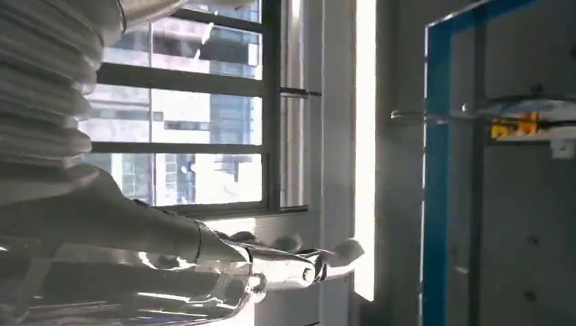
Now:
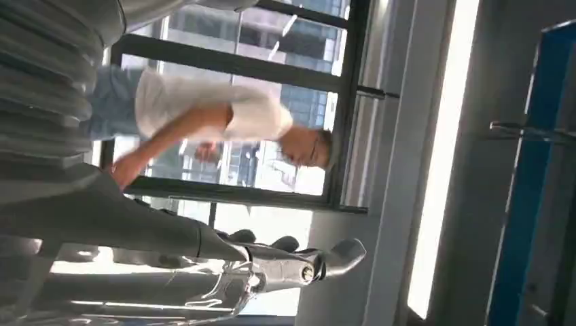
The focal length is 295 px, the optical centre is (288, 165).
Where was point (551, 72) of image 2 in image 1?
[439, 62]
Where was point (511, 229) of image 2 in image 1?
[429, 203]
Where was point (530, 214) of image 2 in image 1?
[442, 187]
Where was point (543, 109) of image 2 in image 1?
[438, 94]
